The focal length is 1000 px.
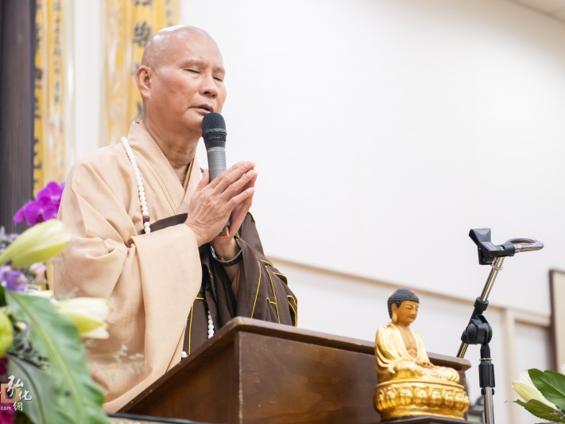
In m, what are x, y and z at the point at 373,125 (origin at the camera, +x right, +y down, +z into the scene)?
(0.53, -0.50, 5.81)

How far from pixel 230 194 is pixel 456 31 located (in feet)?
14.1

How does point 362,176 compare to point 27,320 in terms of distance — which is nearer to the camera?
point 27,320

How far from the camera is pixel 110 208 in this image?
2.55 meters

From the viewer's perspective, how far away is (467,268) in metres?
6.01

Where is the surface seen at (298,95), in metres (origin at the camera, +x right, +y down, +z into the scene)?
(0.09, -0.64, 5.45)

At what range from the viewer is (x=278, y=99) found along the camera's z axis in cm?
535

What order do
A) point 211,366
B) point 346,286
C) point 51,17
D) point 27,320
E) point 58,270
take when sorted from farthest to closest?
point 346,286 > point 51,17 > point 58,270 > point 211,366 > point 27,320

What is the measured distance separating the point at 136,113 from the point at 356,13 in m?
1.90

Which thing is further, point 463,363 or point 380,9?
point 380,9

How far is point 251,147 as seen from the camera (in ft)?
16.9

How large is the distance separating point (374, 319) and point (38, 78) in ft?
7.67

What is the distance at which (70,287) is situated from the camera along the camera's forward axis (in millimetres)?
2376

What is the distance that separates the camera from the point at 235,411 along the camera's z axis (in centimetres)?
166

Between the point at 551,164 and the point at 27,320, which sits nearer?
the point at 27,320

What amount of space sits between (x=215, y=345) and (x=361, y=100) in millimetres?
4185

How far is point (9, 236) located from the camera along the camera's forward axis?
1251 millimetres

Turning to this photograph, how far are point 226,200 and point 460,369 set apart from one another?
0.76m

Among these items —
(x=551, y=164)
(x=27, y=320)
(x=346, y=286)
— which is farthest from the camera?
(x=551, y=164)

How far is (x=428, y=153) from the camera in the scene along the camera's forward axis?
6026 mm

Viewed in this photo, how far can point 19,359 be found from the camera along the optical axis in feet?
4.04

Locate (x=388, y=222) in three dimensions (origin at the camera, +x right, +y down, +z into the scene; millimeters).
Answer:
(610, 59, 5717)

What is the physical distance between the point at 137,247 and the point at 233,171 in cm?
30
